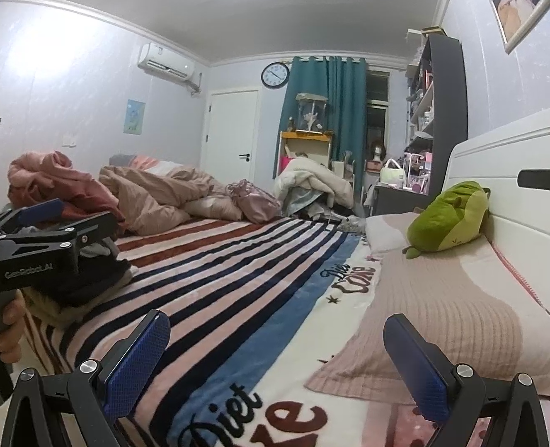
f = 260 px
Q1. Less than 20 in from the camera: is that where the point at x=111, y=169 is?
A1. no

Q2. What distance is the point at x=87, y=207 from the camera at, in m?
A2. ~0.402 m

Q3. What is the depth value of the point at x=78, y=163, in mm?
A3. ~1961 mm

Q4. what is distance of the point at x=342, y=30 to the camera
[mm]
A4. ~2282 mm

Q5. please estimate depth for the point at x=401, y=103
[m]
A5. ~2.685 m

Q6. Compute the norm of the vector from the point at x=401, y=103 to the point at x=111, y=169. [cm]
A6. ~317.6 cm

